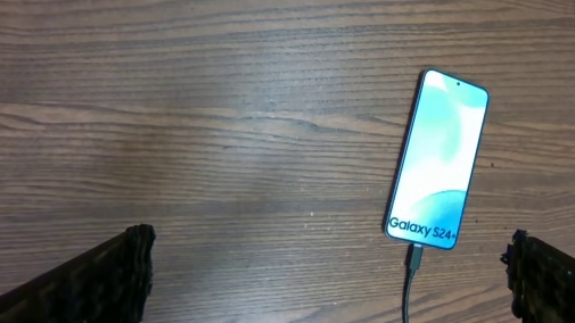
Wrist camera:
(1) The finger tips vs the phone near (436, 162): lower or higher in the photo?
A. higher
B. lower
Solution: B.
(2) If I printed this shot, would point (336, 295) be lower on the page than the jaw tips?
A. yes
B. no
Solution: A.
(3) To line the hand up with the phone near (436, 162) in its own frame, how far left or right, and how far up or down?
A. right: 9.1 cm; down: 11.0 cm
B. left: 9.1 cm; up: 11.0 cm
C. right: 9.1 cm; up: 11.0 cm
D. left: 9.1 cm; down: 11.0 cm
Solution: A.
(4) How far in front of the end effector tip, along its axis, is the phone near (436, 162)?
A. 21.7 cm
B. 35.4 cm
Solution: A.
